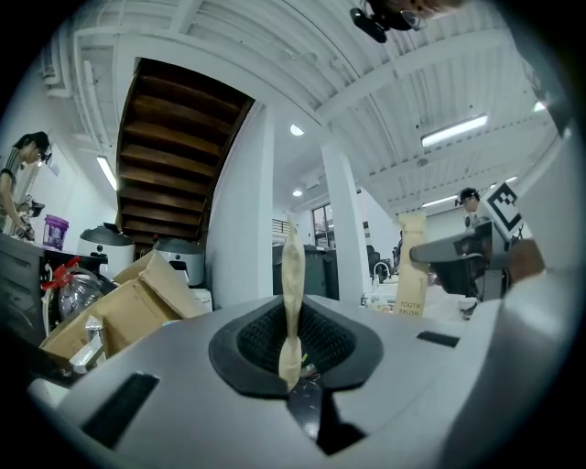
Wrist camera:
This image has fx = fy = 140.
<question>Which has the larger distance to the camera, pixel 384,236 or pixel 174,234?</question>
<answer>pixel 384,236</answer>
<question>Let me know the depth of pixel 356,226.</question>
<answer>1.19 metres</answer>
<question>Pick the farther one: pixel 314,207 or pixel 241,275.</question>
<answer>pixel 314,207</answer>
<question>Tell me the distance from the viewpoint to pixel 171,217.</question>
<answer>1.59 metres</answer>
<question>Tell me the distance from the viewpoint to pixel 235,265.</question>
<answer>0.97 metres</answer>
<question>Tell me how far it is between pixel 171,217 and pixel 235,265.</question>
<answer>1.49 metres</answer>
